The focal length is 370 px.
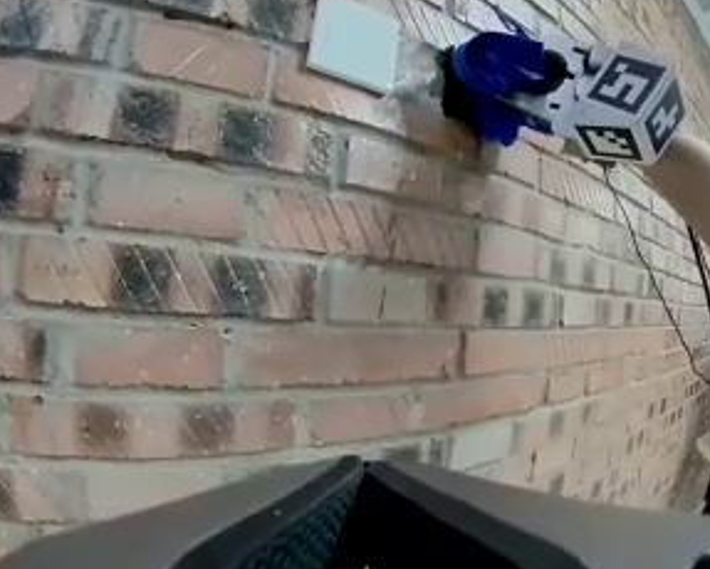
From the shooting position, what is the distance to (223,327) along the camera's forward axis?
0.287 metres

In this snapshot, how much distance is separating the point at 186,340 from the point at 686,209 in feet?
1.590

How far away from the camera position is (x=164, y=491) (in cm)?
26.7

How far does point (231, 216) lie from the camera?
0.930 feet

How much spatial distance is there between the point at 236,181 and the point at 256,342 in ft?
0.432

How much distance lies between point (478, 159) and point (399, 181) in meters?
0.121

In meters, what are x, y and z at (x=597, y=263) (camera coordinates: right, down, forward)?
(0.403, -0.034, 0.559)

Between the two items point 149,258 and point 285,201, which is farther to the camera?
point 285,201

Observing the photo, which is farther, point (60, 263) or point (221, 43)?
point (221, 43)

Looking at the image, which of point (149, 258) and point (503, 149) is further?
point (503, 149)

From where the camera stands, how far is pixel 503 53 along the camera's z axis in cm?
31.0

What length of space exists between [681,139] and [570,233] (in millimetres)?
240

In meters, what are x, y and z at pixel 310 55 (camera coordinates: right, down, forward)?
(-0.039, -0.202, 0.296)

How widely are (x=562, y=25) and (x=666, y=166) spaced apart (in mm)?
380

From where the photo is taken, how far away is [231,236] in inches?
11.22

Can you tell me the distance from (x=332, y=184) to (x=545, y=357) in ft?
1.277

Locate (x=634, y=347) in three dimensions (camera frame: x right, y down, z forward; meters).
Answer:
(0.576, 0.133, 0.664)

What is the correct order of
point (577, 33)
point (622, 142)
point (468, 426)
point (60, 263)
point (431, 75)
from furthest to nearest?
point (577, 33) > point (468, 426) > point (431, 75) > point (622, 142) > point (60, 263)

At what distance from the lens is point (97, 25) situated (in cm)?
21.8

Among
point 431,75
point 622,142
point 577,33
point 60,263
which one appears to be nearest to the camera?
point 60,263

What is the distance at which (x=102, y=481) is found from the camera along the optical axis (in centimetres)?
24.3

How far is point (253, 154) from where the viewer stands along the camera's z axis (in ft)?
0.946

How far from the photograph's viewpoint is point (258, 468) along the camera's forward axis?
30.6 cm
